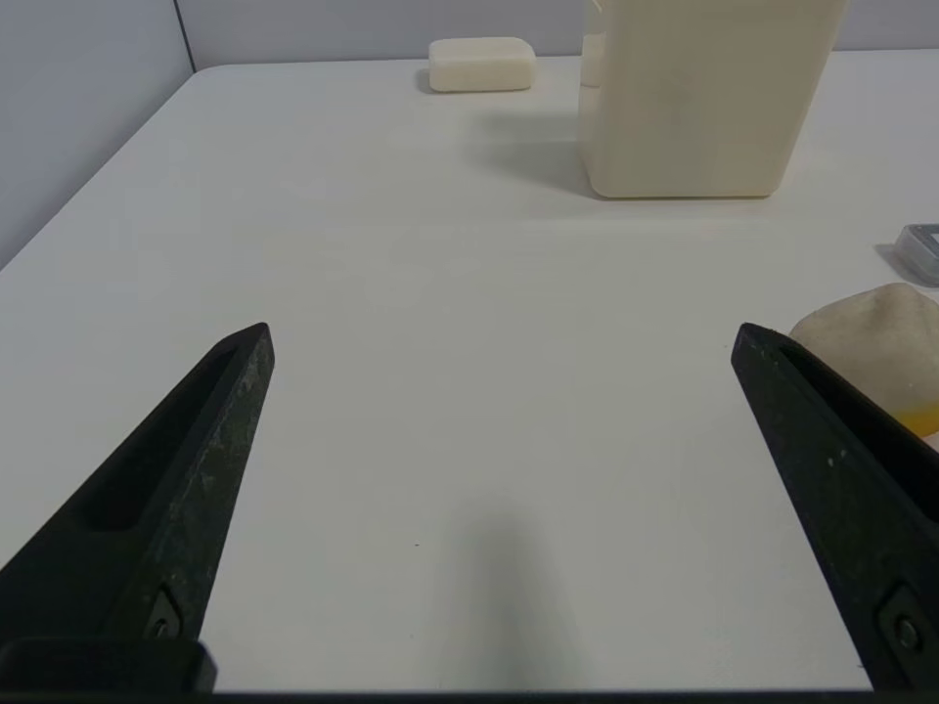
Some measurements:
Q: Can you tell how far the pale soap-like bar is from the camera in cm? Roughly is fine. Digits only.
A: 50
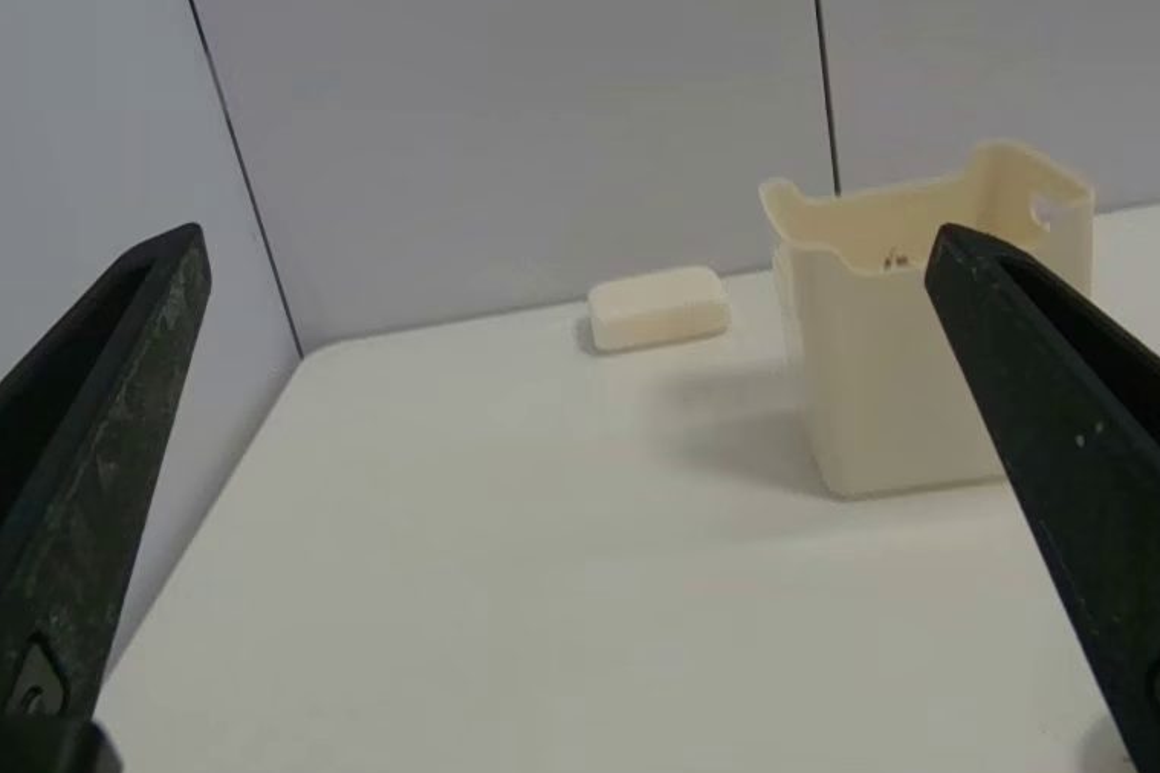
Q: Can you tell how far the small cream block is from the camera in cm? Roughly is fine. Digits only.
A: 62
